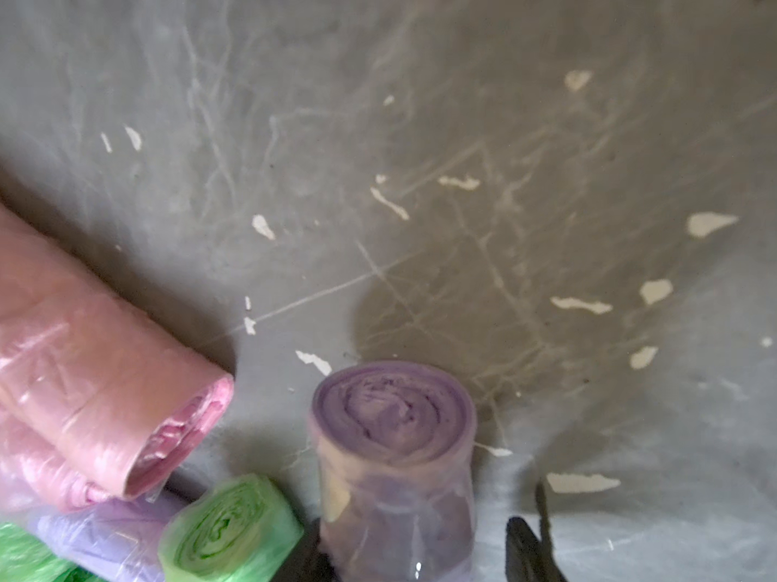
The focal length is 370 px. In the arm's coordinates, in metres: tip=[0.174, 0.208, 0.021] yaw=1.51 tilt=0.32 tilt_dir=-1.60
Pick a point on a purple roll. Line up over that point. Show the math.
Purple roll: pixel (394, 414)
Where the gripper would land: (413, 538)
Offset right in the picture ~ -0.004 m
Offset up in the picture ~ 0.037 m
Picture right, in the arm's axes = (cos(yaw), sin(yaw)) = (cos(1.51), sin(1.51)) = (0.061, 0.998)
Picture up, in the arm's axes = (-sin(yaw), cos(yaw)) = (-0.998, 0.061)
Move = offset right * picture right + offset up * picture up = -0.004 * (0.061, 0.998) + 0.037 * (-0.998, 0.061) = (-0.037, -0.002) m
New position = tip + move = (0.174, 0.208) + (-0.037, -0.002) = (0.137, 0.206) m
Length of the move = sqrt((-0.037)**2 + (-0.002)**2) = 0.037 m
Lined up before moving (within 0.02 m)? 0.037 >= 0.02, so no
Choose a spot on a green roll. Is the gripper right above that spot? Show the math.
Green roll: pixel (227, 543)
Where the gripper would land: (413, 538)
Offset right in the picture ~ -0.054 m
Offset up in the picture ~ -0.013 m
Picture right, in the arm's axes = (cos(yaw), sin(yaw)) = (cos(1.51), sin(1.51)) = (0.061, 0.998)
Picture up, in the arm's axes = (-sin(yaw), cos(yaw)) = (-0.998, 0.061)
Move = offset right * picture right + offset up * picture up = -0.054 * (0.061, 0.998) + (-0.013) * (-0.998, 0.061) = (0.010, -0.055) m
New position = tip + move = (0.174, 0.208) + (0.010, -0.055) = (0.184, 0.153) m
Length of the move = sqrt(0.010**2 + (-0.055)**2) = 0.056 m
Lined up (within 0.02 m)? 0.056 >= 0.02, so no
